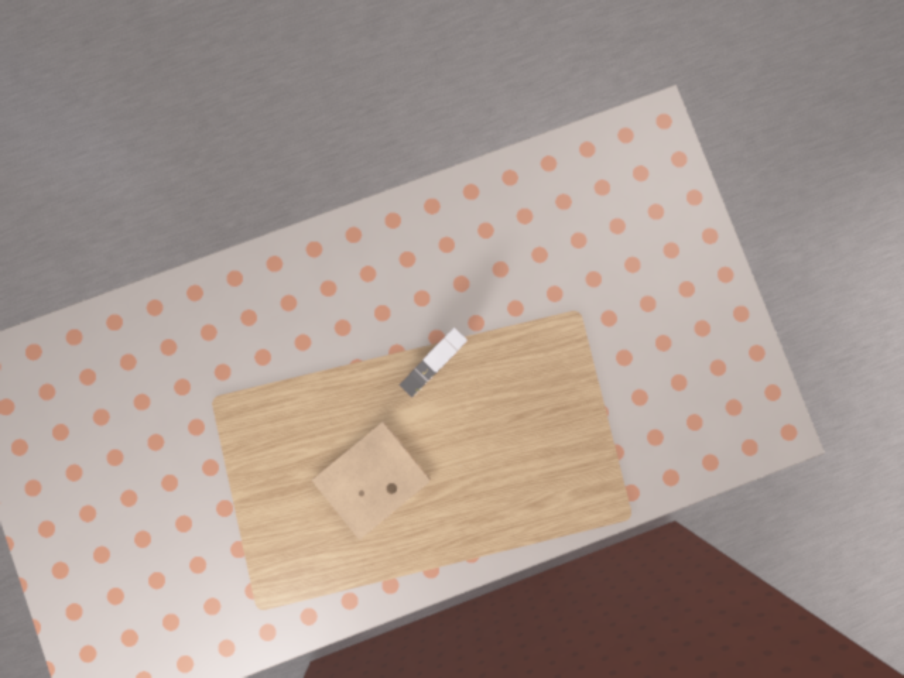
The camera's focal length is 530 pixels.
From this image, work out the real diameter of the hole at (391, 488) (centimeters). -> 1.4 cm.
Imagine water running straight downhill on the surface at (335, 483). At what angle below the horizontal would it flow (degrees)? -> 0 degrees.
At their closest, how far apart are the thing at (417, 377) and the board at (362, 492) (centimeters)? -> 5.3 cm.
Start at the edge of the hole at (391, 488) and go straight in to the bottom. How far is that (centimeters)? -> 0.9 cm.
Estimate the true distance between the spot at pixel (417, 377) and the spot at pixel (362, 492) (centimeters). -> 17.6 cm.
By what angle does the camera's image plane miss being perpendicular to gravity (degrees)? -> 3 degrees.
